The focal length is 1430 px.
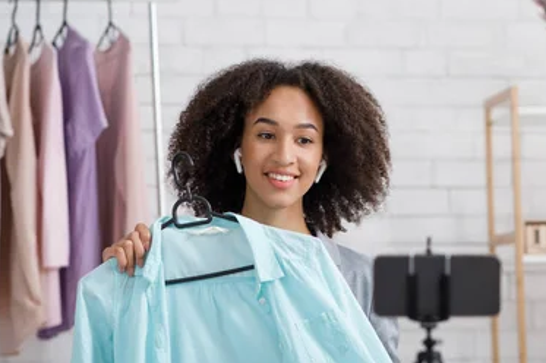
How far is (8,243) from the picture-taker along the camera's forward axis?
4244 mm

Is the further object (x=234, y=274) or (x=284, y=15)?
(x=284, y=15)

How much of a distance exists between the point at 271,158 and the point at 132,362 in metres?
0.70

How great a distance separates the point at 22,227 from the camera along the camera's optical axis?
413 cm

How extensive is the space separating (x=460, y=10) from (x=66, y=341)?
66.9 inches

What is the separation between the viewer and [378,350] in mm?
2499

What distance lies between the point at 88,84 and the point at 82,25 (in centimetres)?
50

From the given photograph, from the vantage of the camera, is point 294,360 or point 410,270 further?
point 294,360

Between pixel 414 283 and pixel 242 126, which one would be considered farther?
pixel 242 126

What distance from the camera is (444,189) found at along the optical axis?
473 cm

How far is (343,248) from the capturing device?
122 inches

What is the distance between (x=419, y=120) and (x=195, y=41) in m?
0.79

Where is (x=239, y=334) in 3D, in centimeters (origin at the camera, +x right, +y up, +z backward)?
(-6, -26, -246)

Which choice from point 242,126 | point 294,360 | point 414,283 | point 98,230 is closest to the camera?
point 414,283

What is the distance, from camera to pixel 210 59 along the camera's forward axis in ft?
15.3

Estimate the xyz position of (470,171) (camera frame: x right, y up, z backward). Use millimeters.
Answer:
(660, 32, -4748)

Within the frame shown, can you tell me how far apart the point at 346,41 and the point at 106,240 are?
1.09 m

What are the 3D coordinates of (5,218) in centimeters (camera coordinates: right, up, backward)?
(-79, -11, -425)

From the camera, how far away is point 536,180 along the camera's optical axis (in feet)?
15.7

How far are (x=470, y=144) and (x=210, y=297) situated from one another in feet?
7.91

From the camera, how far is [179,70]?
4.66 meters

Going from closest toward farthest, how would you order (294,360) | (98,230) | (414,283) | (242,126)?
(414,283) → (294,360) → (242,126) → (98,230)

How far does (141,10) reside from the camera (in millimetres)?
4676
